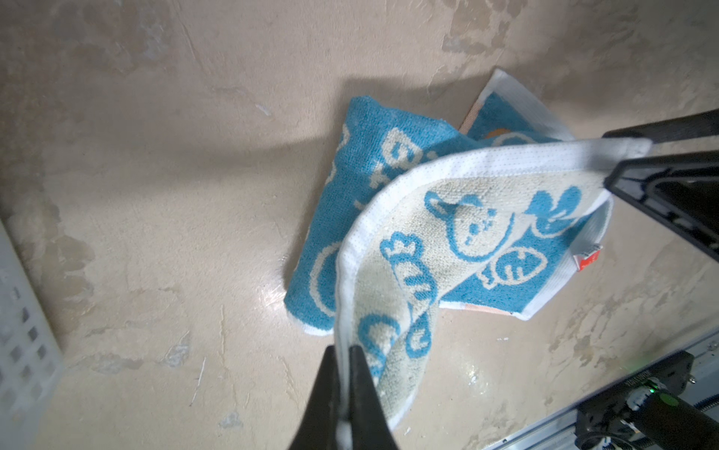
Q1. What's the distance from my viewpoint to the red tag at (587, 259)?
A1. 8.1 in or so.

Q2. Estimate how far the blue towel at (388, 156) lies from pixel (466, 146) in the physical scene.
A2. ~1.8 in

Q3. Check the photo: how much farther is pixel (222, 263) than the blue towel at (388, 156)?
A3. 1.0 in.

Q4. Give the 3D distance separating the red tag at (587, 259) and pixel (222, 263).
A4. Somewhere around 11.0 in.

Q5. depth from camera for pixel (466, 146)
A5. 5.6 in, roughly.

